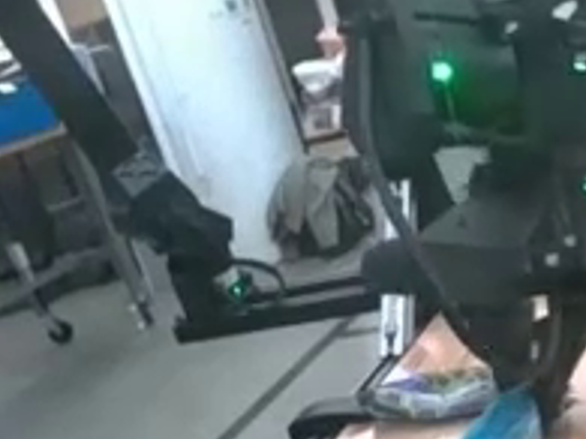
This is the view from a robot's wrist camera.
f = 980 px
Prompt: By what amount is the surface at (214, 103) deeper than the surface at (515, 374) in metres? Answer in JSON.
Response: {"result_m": 4.4}

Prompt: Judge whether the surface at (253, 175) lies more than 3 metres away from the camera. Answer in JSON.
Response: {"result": true}

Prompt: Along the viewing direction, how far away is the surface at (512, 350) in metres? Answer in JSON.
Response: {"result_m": 0.5}

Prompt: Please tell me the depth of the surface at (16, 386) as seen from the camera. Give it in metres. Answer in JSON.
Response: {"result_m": 4.3}

